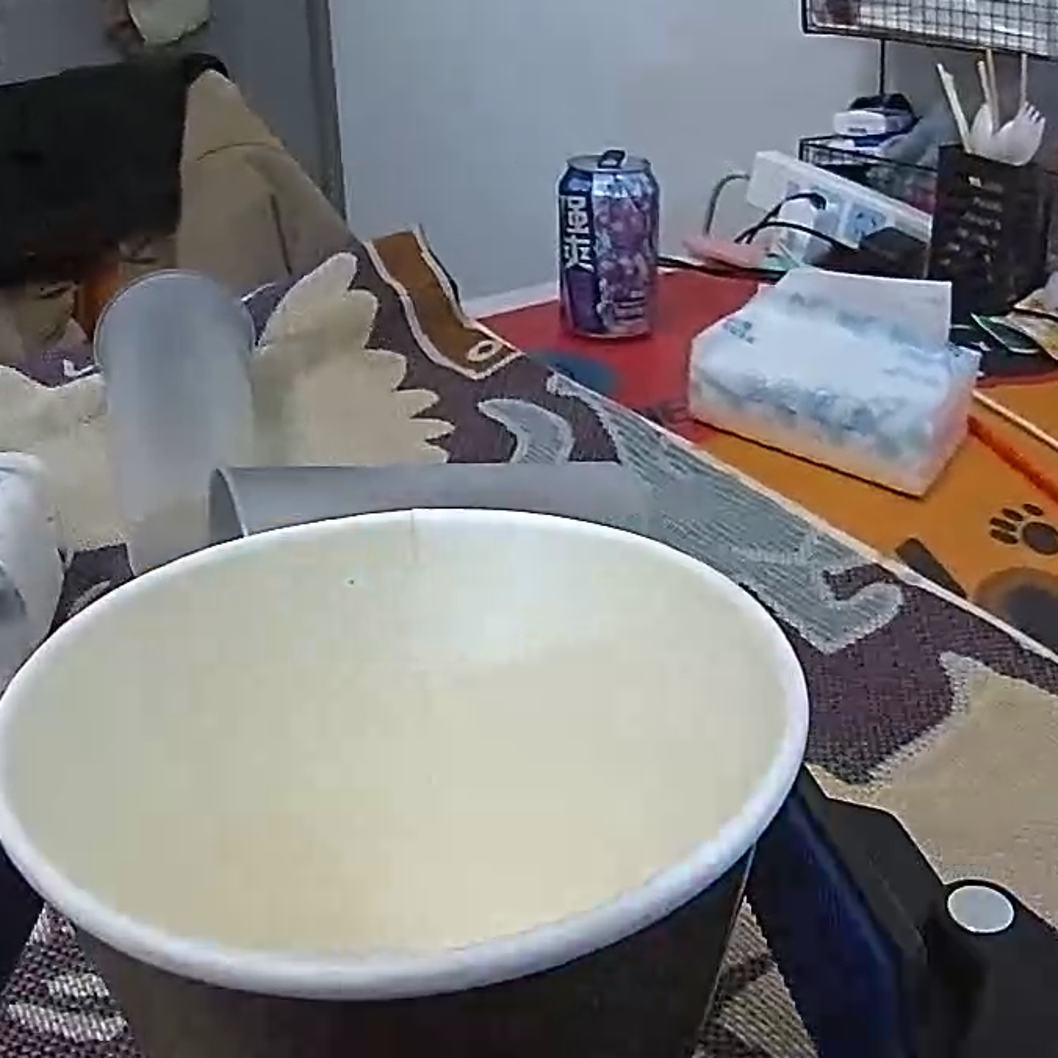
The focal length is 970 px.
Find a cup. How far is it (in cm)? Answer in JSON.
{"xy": [448, 983], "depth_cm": 6.3}
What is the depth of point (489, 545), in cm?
12.6
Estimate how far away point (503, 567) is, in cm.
12.5
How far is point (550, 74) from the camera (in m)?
1.308
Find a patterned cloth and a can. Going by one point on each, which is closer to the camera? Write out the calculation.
Patterned cloth: at (978, 764), depth: about 26.4 cm
Can: at (604, 199), depth: about 56.2 cm
Comparison: 26.4 < 56.2
Closer: patterned cloth
